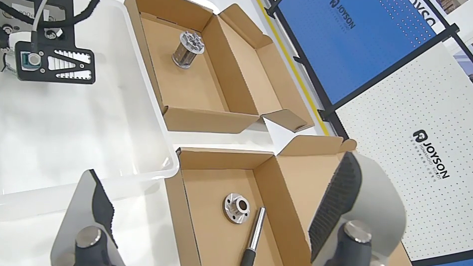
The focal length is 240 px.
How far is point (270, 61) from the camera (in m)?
0.728
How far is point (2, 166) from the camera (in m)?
0.269
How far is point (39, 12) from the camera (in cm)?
22.6
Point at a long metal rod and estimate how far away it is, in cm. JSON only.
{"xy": [246, 259], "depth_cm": 37.1}
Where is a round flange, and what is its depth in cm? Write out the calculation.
Location: (236, 209)
Edges: (236, 193), (236, 223)
Apparent size = 223 - 193 = 30 px
True size ≈ 5.1 cm
Depth = focal length * true size / apparent size = 240 * 5.1 / 30 = 40.8 cm
